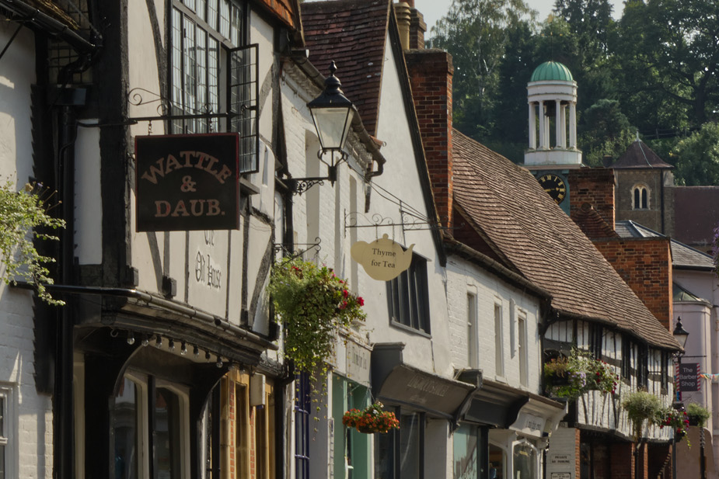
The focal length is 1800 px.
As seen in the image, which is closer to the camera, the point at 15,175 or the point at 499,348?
the point at 15,175

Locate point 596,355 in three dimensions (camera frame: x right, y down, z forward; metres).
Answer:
(5.17, 2.53, 39.32)

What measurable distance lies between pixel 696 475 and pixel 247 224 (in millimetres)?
49805

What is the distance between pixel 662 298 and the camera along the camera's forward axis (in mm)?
51158

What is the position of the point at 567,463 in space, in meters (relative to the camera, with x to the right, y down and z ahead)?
(4.27, 4.63, 37.01)

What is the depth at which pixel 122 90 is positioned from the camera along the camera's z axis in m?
13.9

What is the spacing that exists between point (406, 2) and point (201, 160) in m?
19.5

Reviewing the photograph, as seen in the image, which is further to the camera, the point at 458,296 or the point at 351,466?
the point at 458,296

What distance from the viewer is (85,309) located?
13803 mm

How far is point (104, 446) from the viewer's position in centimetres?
1465

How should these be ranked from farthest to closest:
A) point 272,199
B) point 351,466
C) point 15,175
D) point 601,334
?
point 601,334 > point 351,466 > point 272,199 > point 15,175

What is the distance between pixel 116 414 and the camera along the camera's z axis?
1528 centimetres

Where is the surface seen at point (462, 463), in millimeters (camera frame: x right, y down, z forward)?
(1748, 3814, 30582)

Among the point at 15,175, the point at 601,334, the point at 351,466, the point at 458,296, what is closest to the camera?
the point at 15,175

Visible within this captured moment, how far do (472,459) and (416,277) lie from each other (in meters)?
4.82

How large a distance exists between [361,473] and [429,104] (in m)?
8.28

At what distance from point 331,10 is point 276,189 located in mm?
8413

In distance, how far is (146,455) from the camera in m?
16.0

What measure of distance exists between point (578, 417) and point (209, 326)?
2270 centimetres

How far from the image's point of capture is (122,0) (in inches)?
554

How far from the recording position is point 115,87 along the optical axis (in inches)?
549

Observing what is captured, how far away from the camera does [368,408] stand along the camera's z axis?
23714mm

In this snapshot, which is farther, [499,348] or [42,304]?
[499,348]
